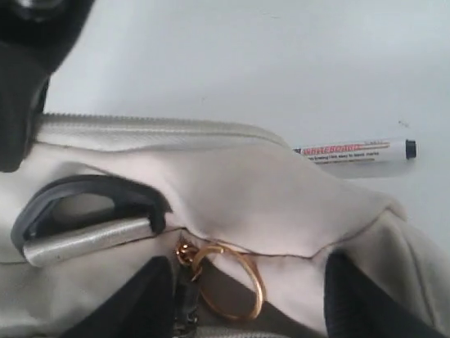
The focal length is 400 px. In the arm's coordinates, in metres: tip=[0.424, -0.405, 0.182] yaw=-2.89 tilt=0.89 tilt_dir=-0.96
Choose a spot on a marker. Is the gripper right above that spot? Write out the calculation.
Marker: pixel (377, 150)
Spot straight below the gripper: (262, 293)
Offset right in the image: about 0.037 m
Offset up in the image: about 0.119 m
Image right, in the arm's axes = (cos(yaw), sin(yaw)) = (cos(-2.89), sin(-2.89)) = (-0.969, -0.249)
Image up, in the arm's axes = (-sin(yaw), cos(yaw)) = (0.249, -0.969)
Move = offset right * image right + offset up * image up = 0.037 * (-0.969, -0.249) + 0.119 * (0.249, -0.969) = (-0.006, -0.125) m
Target = tip + move = (0.424, -0.405) + (-0.006, -0.125) = (0.418, -0.530) m
Distance to move = sqrt((-0.006)^2 + (-0.125)^2) = 0.125 m
Lined up (within 0.02 m)? 0.125 >= 0.02, so no
